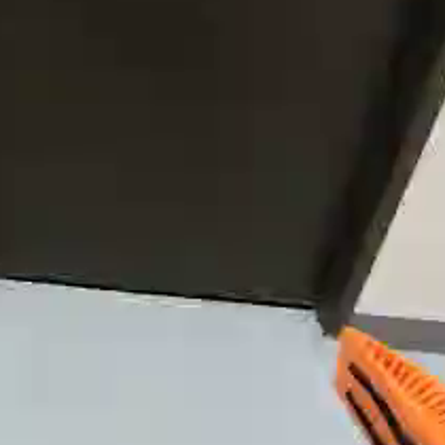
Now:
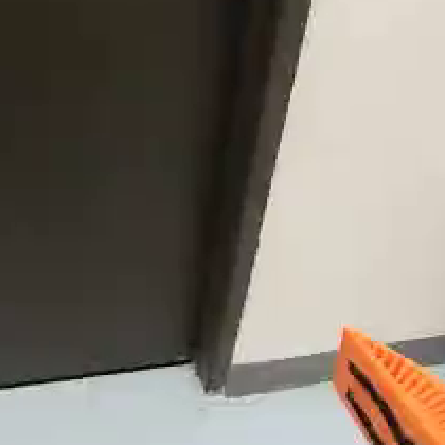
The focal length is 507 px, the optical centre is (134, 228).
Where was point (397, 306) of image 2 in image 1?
out of view
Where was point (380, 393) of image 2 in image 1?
on the gripper
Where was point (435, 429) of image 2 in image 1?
on the gripper
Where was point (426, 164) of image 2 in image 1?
out of view
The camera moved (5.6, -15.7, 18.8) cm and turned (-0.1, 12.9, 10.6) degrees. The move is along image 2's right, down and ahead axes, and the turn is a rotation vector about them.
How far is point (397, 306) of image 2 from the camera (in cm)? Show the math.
Same point in image 1: out of view, so can't triangulate
Estimated depth ≈ 100.3 cm
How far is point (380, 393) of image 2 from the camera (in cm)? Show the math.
Same point in image 1: it moves with the camera, so can't triangulate
Estimated depth ≈ 15.0 cm
